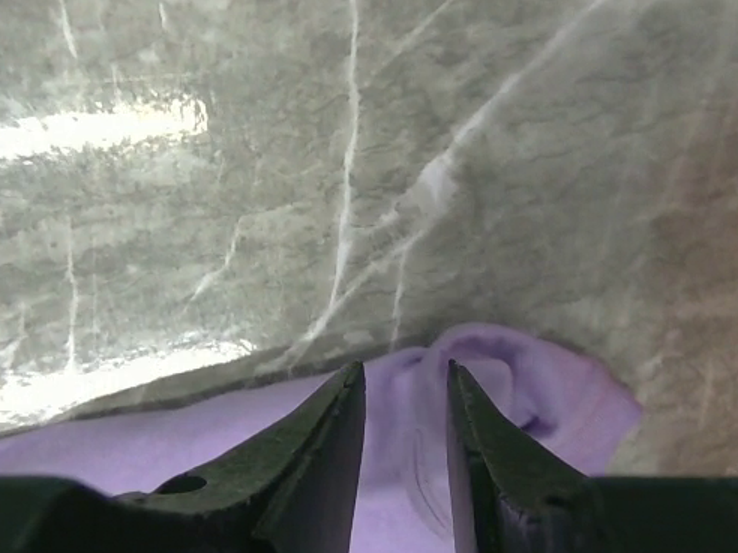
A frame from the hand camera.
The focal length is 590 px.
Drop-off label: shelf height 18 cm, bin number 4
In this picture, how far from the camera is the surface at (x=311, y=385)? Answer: 192 millimeters
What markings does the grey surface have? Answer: It has pale, branching veins like those in marble.
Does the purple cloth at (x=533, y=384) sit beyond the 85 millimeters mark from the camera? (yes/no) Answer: Yes
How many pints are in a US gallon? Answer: There are 8 pints in a US gallon.
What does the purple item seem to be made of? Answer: Soft fabric
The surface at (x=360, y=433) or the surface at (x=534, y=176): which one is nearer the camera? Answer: The surface at (x=360, y=433)
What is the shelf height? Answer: The shelf height is 18 cm.
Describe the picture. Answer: A dark two-fingered gripper is over a rumpled purple cloth lying on a shiny grey surface with white veins.
